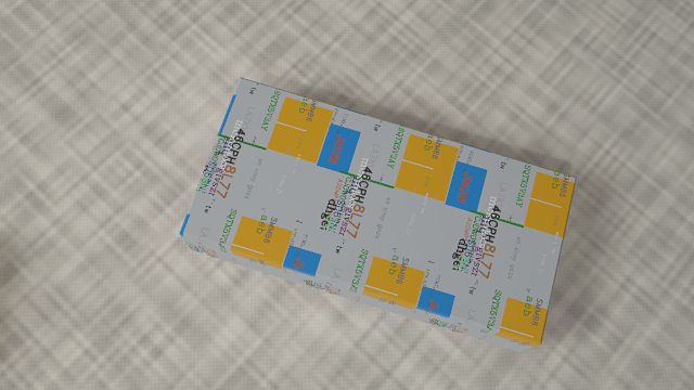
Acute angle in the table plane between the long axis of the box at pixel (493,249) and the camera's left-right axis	17°
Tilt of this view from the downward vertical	17°
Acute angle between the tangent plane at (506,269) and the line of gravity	90°
